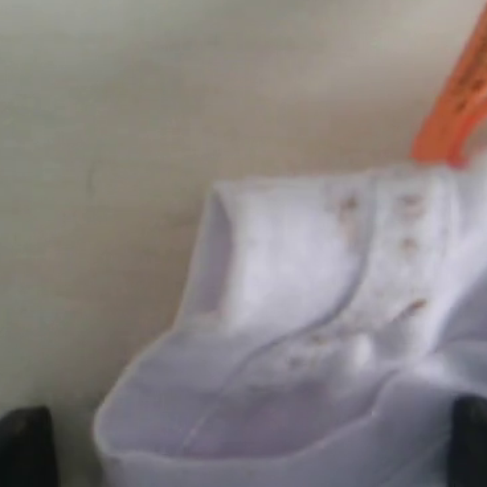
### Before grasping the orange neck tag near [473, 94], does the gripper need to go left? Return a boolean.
false

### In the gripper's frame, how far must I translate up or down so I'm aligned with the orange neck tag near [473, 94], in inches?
up: 2.4 in

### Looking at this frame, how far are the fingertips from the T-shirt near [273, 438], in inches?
0.3 in

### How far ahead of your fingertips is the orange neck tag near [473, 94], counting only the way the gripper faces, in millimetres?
22 mm

